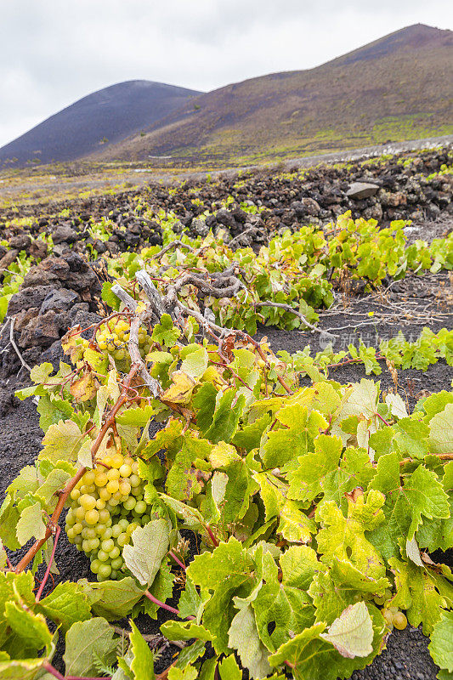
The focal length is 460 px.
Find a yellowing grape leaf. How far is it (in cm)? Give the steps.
Pixel: (147, 551)
Endpoints: (138, 579), (158, 519)
Span in pixels = sqrt((158 - 138)**2 + (579 - 519)**2) = 63 px
Physical span ~ 7.9 cm
Depth = focal length * physical span / span in pixels = 460 * 7.9 / 63 = 57.7 cm
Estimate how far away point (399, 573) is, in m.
0.58
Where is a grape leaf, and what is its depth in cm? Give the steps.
Pixel: (405, 503)
Endpoints: (387, 558), (419, 465)
Span in pixels = sqrt((419 - 387)**2 + (558 - 465)**2) = 98 px
Physical span ~ 12.7 cm
Depth = focal length * physical span / span in pixels = 460 * 12.7 / 98 = 59.6 cm
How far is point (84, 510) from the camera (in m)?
0.60
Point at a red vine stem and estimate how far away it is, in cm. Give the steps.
Pixel: (76, 476)
Endpoints: (19, 573), (138, 367)
Span in pixels = sqrt((138 - 19)**2 + (573 - 367)**2) = 238 px
Physical span ~ 28.1 cm
Depth = focal length * physical span / span in pixels = 460 * 28.1 / 238 = 54.3 cm
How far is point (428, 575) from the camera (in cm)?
59.7
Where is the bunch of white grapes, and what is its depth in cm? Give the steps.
Pixel: (106, 512)
Endpoints: (98, 579), (116, 453)
Span in pixels = sqrt((116 - 98)**2 + (579 - 453)**2) = 127 px
Physical span ~ 17.0 cm
Depth = focal length * physical span / span in pixels = 460 * 17.0 / 127 = 61.6 cm
